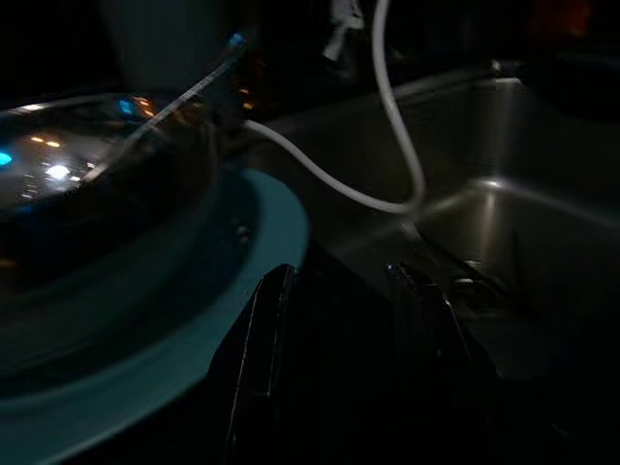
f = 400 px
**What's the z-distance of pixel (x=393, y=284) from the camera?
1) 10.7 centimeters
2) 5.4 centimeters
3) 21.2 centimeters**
1

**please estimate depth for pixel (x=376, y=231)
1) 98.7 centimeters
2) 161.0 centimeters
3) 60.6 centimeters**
3

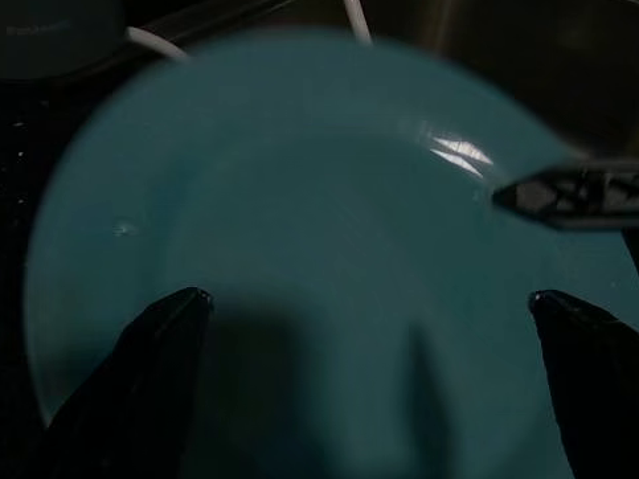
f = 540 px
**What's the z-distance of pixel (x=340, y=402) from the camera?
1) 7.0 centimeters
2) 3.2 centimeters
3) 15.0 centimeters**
3

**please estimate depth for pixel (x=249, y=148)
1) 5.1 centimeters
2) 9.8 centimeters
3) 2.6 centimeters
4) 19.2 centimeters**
4

